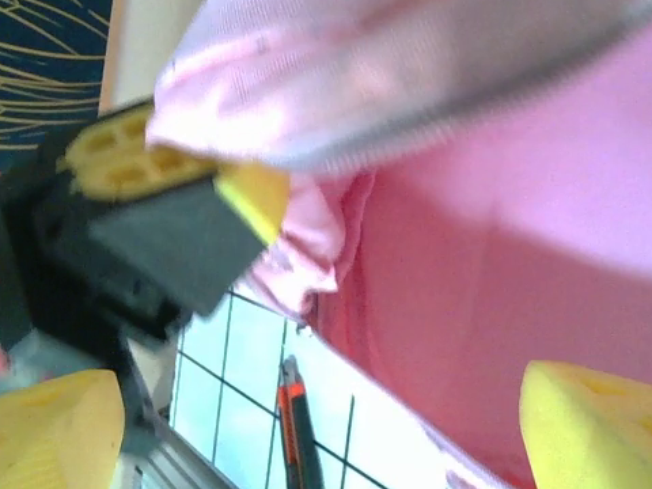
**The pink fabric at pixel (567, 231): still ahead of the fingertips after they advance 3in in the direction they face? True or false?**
true

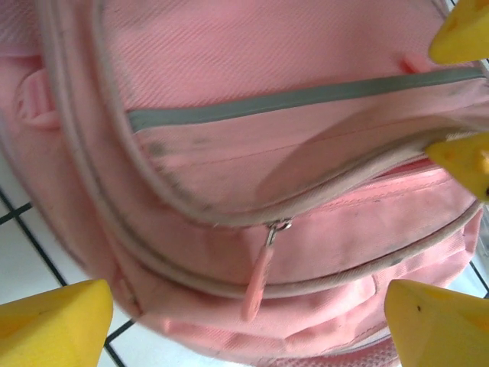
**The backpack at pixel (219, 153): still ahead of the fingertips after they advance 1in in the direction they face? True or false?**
true

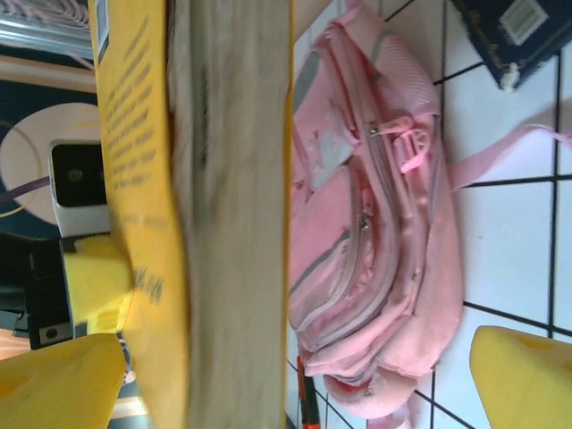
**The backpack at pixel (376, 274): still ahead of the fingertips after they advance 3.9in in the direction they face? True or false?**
true

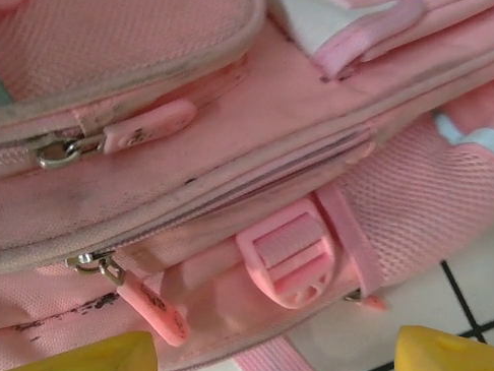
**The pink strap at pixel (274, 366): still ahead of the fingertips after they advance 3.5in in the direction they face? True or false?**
false

